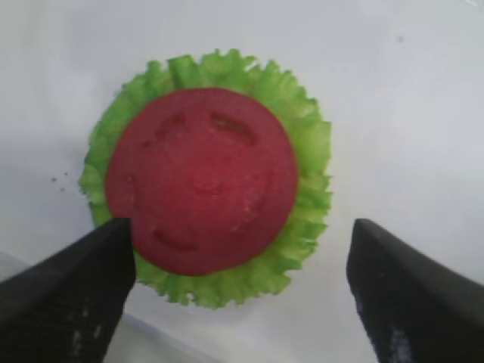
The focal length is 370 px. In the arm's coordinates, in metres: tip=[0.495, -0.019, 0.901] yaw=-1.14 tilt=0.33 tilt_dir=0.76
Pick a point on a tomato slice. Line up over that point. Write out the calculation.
Tomato slice: at (200, 178)
Where the gripper would land: (251, 223)
Error right in the image ~ -0.022 m
Error up in the image ~ 0.020 m
Image right, in the arm's axes = (cos(yaw), sin(yaw)) = (cos(-1.14), sin(-1.14)) = (0.418, -0.909)
Image up, in the arm's axes = (-sin(yaw), cos(yaw)) = (0.909, 0.418)
Move = error right * image right + error up * image up = -0.022 * (0.418, -0.909) + 0.020 * (0.909, 0.418) = (0.009, 0.028) m
New position = tip + move = (0.495, -0.019) + (0.009, 0.028) = (0.504, 0.009) m
Length of the move = sqrt(0.009**2 + 0.028**2) = 0.029 m
Lined up to begin with (within 0.02 m)? 0.029 >= 0.02, so no
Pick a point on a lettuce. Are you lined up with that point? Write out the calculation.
Lettuce: at (306, 136)
Where the gripper would land: (251, 223)
Error right in the image ~ 0.023 m
Error up in the image ~ 0.038 m
Image right, in the arm's axes = (cos(yaw), sin(yaw)) = (cos(-1.14), sin(-1.14)) = (0.418, -0.909)
Image up, in the arm's axes = (-sin(yaw), cos(yaw)) = (0.909, 0.418)
Move = error right * image right + error up * image up = 0.023 * (0.418, -0.909) + 0.038 * (0.909, 0.418) = (0.044, -0.005) m
New position = tip + move = (0.495, -0.019) + (0.044, -0.005) = (0.539, -0.024) m
Length of the move = sqrt(0.044**2 + (-0.005)**2) = 0.044 m
Lined up (within 0.02 m)? 0.044 >= 0.02, so no
